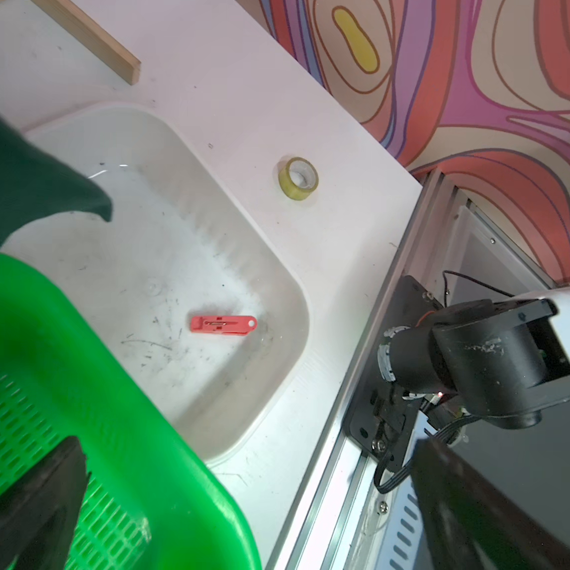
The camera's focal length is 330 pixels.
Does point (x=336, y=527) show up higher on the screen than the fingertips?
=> no
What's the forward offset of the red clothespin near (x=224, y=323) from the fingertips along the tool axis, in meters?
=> 0.174 m
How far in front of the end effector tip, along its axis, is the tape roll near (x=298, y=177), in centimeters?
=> 33.4 cm
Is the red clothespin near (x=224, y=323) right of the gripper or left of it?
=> left
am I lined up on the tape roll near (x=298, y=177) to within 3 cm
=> no
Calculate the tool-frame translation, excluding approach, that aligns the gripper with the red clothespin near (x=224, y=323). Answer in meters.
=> 0.018 m to the left, 0.083 m down
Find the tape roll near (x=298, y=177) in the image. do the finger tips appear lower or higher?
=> lower
